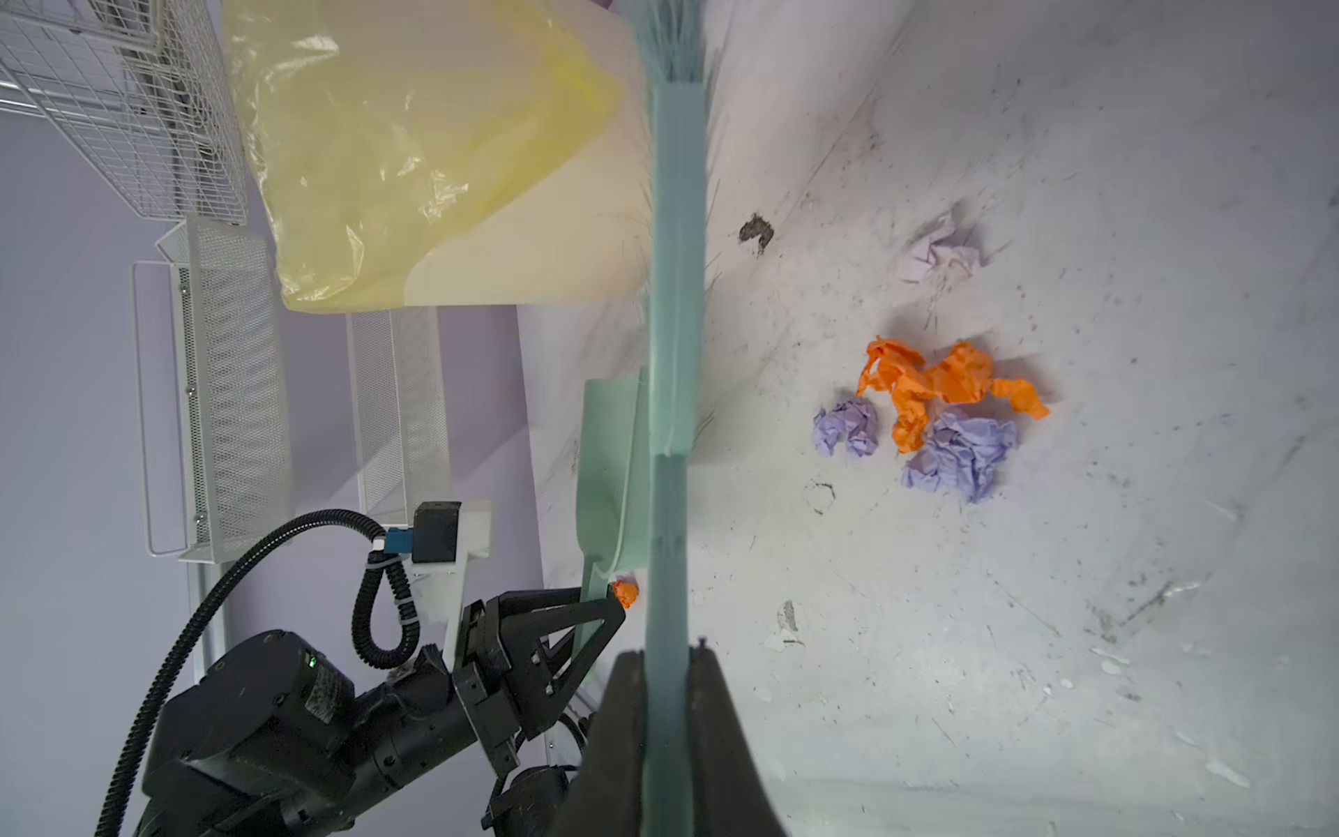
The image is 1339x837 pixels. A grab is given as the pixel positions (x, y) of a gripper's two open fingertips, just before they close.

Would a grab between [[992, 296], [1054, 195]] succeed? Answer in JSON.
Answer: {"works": false, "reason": "misses"}

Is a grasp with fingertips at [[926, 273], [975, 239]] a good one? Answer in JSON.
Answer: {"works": false, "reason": "slips"}

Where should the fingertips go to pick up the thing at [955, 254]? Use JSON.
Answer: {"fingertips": [[936, 290], [971, 218]]}

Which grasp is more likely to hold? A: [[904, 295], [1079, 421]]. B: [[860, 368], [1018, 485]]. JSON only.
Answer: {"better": "B", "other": "slips"}

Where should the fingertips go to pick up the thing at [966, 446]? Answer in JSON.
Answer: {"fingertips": [[888, 326], [1015, 488]]}

